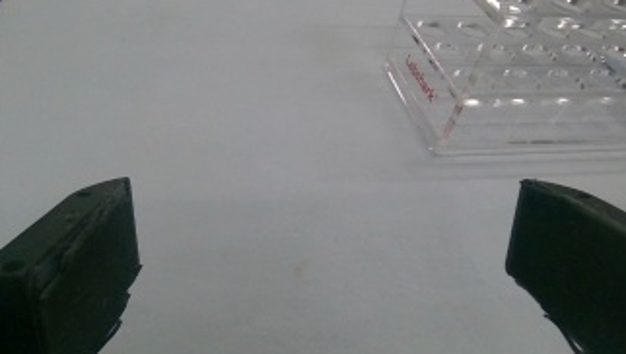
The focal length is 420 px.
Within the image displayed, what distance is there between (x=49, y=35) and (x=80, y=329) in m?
0.235

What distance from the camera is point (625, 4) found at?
18.6 centimetres

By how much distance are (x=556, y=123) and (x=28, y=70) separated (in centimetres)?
28.7

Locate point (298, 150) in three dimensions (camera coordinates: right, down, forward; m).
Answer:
(-0.007, -0.012, 0.201)

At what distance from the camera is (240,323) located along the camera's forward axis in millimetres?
138

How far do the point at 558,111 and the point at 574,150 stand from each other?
2.7cm

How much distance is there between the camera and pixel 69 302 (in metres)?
0.062

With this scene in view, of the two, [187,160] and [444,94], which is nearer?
[187,160]

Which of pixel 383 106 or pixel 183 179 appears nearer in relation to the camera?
pixel 183 179

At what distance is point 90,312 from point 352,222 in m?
0.121

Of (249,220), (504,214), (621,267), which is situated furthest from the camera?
(504,214)

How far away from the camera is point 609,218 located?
79 millimetres

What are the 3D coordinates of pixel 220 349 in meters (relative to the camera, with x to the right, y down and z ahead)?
(-0.030, 0.055, 0.131)

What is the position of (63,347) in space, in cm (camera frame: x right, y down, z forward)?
(-3.9, 2.6, 6.1)

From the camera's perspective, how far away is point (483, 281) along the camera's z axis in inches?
6.55

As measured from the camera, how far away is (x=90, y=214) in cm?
7.2

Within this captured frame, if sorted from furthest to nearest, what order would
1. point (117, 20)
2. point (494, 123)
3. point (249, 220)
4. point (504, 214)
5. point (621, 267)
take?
point (117, 20) → point (494, 123) → point (504, 214) → point (249, 220) → point (621, 267)

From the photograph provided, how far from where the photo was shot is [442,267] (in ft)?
0.550

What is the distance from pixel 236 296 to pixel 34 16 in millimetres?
229

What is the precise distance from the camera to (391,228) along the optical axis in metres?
0.177

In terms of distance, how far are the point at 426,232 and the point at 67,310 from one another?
0.145 meters

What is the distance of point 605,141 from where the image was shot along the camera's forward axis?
24.1 centimetres
